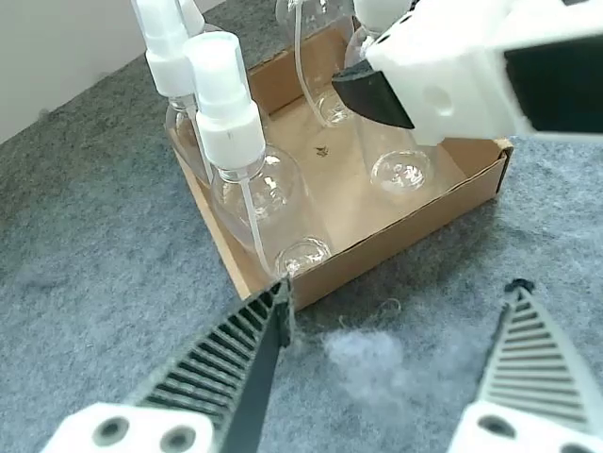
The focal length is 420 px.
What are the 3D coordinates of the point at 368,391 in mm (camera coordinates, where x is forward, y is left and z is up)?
(209, -33, -81)

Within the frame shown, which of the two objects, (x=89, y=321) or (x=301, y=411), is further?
(x=89, y=321)

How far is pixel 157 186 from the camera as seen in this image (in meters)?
0.317

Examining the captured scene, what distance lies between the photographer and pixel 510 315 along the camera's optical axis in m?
0.099

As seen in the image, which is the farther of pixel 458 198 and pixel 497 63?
pixel 458 198

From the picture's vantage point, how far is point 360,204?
26.2 cm

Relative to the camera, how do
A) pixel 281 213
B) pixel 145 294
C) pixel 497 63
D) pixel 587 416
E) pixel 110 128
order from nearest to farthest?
1. pixel 587 416
2. pixel 497 63
3. pixel 281 213
4. pixel 145 294
5. pixel 110 128

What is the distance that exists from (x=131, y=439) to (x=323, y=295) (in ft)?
0.565

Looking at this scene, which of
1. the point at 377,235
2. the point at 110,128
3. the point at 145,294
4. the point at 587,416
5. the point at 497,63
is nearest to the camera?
the point at 587,416

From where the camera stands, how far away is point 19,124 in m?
0.396

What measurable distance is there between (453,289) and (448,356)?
35 mm

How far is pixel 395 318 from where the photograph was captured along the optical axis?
0.223m

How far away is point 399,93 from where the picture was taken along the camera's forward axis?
140mm

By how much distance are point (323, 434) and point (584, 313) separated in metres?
0.136

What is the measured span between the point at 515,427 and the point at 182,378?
0.064 m

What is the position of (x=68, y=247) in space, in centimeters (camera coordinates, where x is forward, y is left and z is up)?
(31.0, 16.9, -1.6)

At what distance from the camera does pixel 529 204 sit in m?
0.234

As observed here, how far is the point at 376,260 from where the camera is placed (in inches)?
9.18

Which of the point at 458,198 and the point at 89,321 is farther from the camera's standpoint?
the point at 89,321

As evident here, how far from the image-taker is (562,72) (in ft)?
0.297

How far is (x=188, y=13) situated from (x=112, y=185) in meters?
0.166

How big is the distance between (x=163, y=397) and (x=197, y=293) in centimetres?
18.0

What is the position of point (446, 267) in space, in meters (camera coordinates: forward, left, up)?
(0.229, -0.078, -0.022)
